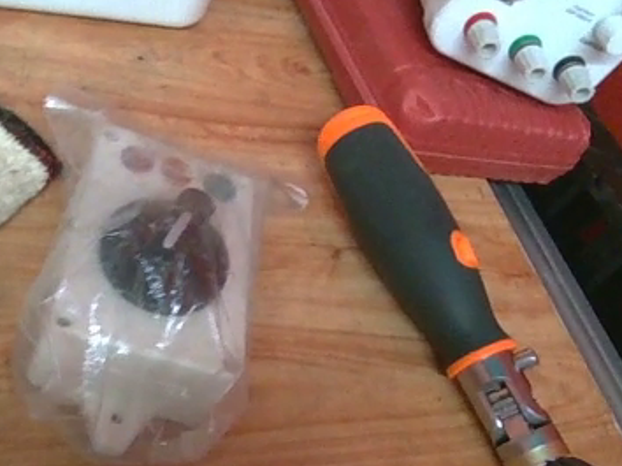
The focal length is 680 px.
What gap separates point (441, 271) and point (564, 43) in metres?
0.13

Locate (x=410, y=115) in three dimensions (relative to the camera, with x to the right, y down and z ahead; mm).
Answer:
(42, -51, 311)

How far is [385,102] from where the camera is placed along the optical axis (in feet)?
1.05

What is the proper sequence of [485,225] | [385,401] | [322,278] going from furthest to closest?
[485,225], [322,278], [385,401]

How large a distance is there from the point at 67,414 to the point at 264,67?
223mm

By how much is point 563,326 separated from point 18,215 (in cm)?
23.5

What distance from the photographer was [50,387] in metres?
0.18

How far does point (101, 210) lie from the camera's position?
0.20m

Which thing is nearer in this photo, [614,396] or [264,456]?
[264,456]

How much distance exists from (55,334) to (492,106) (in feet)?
0.78

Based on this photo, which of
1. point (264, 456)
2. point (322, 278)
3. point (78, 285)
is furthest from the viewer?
point (322, 278)

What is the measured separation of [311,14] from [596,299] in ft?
0.68

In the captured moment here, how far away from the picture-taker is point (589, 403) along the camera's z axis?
29.2cm

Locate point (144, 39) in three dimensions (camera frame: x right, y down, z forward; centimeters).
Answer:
(-8.2, -9.5, 33.2)

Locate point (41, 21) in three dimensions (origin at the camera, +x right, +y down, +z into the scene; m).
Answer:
(-0.127, -0.100, 0.310)

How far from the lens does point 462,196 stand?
13.75 inches

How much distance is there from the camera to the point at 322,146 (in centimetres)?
30.0

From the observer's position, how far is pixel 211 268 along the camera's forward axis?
0.19 meters

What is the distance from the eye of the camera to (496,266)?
326 mm

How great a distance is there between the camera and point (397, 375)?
10.29 inches

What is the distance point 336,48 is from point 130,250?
209mm

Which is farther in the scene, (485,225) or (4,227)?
(485,225)
